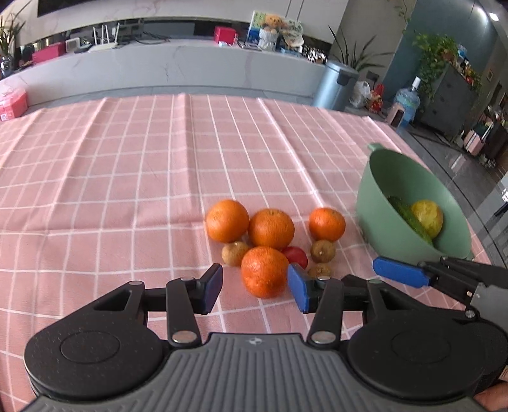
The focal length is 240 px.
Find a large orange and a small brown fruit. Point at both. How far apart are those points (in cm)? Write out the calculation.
Large orange: pixel (263, 265), depth ≈ 19.0 cm
Small brown fruit: pixel (233, 252), depth ≈ 21.3 cm
Difference in the image plane ≈ 2.7 cm
Depth difference = 21.3 − 19.0 = 2.3 cm
Straight-line distance = √(difference in the image plane² + depth difference²) = √(2.7² + 2.3²) = 3.5 cm
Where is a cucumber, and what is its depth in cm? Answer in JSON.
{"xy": [403, 208], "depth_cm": 28.7}
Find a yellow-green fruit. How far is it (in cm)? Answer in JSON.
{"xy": [427, 212], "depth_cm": 27.6}
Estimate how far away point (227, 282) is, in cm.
21.4
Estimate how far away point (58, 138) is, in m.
0.286
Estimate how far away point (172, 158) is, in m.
0.306
